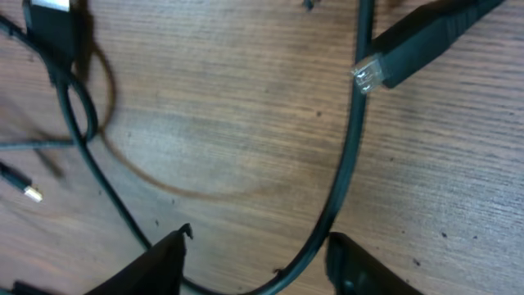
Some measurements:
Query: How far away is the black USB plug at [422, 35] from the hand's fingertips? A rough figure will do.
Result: approximately 8 centimetres
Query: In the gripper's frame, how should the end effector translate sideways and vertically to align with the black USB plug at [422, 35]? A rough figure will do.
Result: right: 5 centimetres and up: 7 centimetres
